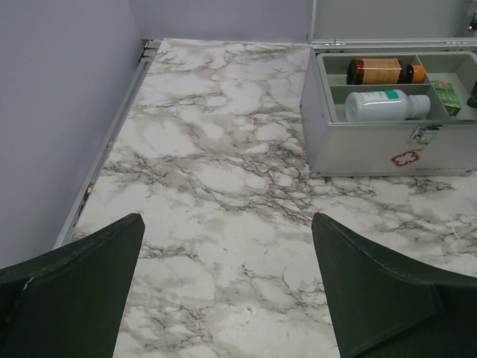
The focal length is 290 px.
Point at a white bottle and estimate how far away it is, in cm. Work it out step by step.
Position in the image: (384, 107)
Edge pixels: (344, 107), (430, 103)
Size in pixels = √((430 − 344)² + (107 − 103)²) = 86 px
Actual size ≈ 10.7 cm
Distance from the camera = focal length × actual size ÷ size in pixels = 290 × 10.7 ÷ 86 = 36.1 cm
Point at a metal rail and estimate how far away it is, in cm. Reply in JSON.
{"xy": [104, 148], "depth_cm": 50.8}
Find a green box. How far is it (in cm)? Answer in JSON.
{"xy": [447, 97], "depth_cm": 39.8}
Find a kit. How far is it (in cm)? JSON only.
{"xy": [358, 148], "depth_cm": 38.7}
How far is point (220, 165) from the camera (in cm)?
46.8
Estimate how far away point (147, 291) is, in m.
0.369
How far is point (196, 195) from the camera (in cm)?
44.0
